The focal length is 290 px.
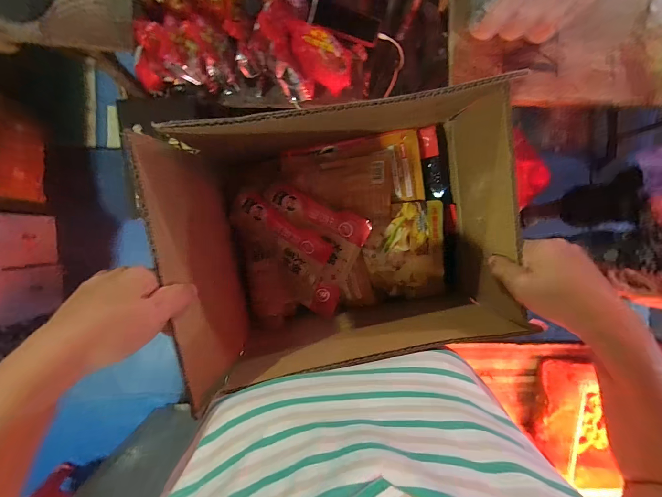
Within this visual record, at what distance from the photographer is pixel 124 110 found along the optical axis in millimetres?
687

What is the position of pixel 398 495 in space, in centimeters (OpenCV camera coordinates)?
(3.9, 14.4, 17.1)

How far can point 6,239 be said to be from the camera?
1.140 meters

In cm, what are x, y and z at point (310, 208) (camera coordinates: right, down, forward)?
(-3.0, -5.8, 42.7)

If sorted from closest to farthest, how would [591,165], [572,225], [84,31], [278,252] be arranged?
[278,252], [84,31], [572,225], [591,165]

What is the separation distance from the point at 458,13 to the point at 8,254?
1723 millimetres

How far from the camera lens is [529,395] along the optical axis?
29.78 inches

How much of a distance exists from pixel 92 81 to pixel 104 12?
1.144m

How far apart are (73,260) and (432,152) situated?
1.823 meters

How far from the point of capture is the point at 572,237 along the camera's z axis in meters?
1.131

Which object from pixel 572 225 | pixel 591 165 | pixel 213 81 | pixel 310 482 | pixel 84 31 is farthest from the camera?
pixel 591 165

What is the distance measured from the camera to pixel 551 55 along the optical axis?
26.05 inches

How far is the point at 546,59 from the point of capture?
663 mm

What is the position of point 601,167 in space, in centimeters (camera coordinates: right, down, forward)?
(132.1, -39.6, 143.5)

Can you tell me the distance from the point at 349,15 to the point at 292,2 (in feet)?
0.486

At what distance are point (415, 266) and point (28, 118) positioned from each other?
176.1cm

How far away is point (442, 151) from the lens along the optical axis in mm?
449

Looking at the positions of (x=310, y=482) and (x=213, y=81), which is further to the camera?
(x=213, y=81)

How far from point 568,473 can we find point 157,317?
887 mm

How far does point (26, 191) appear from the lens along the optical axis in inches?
50.47

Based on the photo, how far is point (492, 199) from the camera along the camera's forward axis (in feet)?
1.113

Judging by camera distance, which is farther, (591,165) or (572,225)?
(591,165)

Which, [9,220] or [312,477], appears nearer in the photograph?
[312,477]
